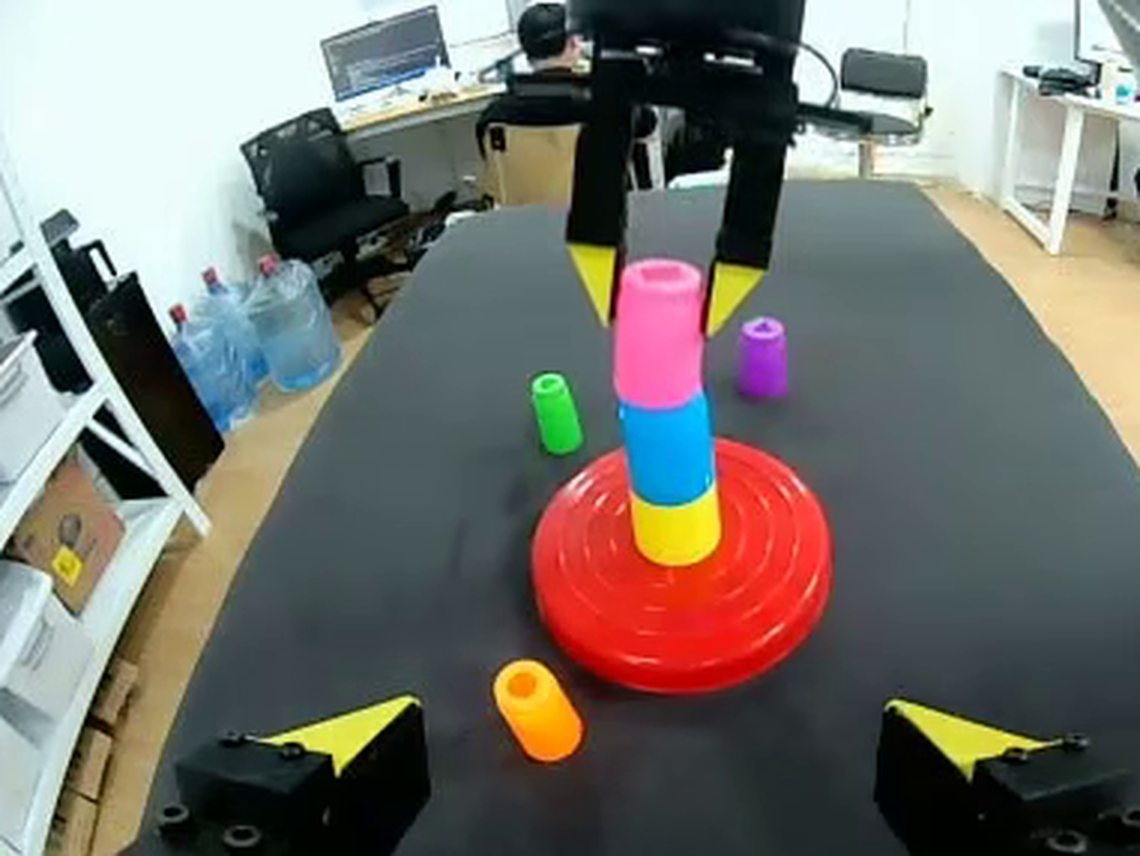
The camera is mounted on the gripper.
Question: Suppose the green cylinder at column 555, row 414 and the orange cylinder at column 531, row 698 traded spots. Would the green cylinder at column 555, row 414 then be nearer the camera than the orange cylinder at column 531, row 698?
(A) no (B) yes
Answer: B

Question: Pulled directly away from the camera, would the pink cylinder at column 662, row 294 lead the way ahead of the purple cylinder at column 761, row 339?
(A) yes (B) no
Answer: B

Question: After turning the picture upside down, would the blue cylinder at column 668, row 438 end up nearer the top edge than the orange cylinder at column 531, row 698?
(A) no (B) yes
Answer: A

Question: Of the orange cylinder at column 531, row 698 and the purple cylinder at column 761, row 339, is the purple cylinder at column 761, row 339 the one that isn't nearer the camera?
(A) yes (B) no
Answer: A

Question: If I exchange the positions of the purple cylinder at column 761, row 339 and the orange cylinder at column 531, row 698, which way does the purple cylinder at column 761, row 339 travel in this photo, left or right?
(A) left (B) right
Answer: A

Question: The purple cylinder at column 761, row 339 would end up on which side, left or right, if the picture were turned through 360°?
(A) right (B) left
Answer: A

